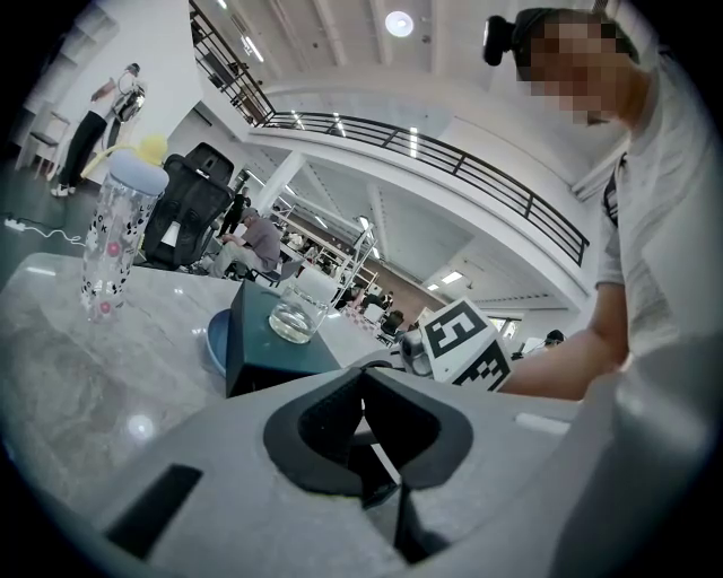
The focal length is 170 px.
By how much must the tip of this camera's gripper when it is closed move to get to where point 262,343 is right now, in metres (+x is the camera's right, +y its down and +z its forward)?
(-0.130, 0.019, 0.076)

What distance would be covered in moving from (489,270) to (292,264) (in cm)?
371.2

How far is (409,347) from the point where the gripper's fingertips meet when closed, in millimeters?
77

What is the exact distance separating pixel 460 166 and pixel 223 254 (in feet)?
11.66

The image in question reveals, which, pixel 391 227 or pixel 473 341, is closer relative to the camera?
pixel 473 341

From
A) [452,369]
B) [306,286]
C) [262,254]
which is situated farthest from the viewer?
[262,254]

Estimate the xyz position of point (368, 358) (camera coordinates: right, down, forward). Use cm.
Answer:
(0.9, 9.9, 21.8)

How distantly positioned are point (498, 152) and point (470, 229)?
6.761 ft

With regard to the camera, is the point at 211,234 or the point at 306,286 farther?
the point at 211,234

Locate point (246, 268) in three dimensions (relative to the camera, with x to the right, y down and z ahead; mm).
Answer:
(-1646, -239, 2172)

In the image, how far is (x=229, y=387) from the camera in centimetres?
15.2

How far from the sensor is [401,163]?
2096 mm

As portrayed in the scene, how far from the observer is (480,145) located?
7.503 feet

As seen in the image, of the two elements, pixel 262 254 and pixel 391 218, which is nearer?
pixel 262 254

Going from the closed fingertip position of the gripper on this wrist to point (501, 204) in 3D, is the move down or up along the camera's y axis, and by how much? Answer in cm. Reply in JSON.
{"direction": "up", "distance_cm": 111.4}

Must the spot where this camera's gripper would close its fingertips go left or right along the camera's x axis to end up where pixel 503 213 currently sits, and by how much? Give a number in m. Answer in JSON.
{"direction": "right", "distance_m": 1.829}

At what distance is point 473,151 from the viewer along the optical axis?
231.3 cm

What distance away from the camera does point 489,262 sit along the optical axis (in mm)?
2869

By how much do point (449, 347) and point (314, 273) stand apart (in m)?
0.20

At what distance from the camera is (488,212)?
1853 millimetres

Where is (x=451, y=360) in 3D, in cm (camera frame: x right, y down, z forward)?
(7.1, 6.0, 12.0)

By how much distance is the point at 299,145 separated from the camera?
2644 millimetres

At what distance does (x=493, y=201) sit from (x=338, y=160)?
2392 millimetres

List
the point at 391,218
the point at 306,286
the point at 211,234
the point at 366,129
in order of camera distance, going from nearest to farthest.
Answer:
the point at 306,286
the point at 211,234
the point at 366,129
the point at 391,218

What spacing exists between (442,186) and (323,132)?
2.74 meters

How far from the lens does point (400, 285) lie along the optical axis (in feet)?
18.23

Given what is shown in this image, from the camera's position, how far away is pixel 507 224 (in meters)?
1.78
